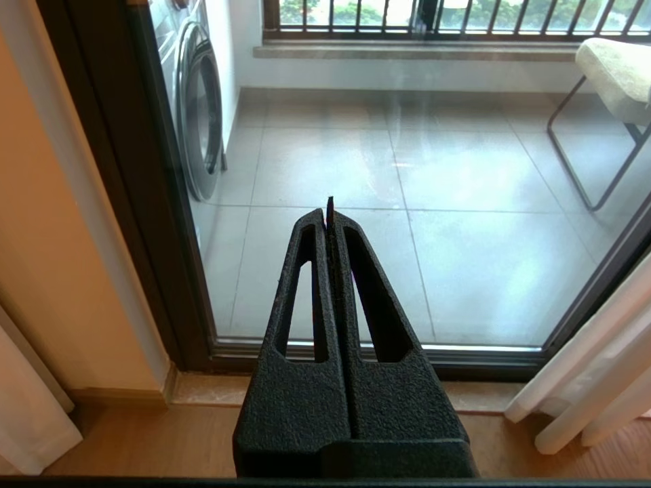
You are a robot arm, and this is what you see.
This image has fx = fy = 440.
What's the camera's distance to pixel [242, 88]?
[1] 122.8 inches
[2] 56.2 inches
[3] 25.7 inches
[3] 25.7 inches
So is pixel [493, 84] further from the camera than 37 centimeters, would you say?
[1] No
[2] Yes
[2] Yes
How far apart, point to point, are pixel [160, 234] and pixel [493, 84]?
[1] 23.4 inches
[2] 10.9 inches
[1] 23.4 inches
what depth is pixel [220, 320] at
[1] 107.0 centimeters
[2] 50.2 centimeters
[1] 107.0 centimeters
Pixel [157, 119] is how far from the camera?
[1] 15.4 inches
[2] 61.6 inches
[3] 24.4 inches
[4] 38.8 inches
[3] 24.4 inches
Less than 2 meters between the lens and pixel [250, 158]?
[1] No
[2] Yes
[2] Yes
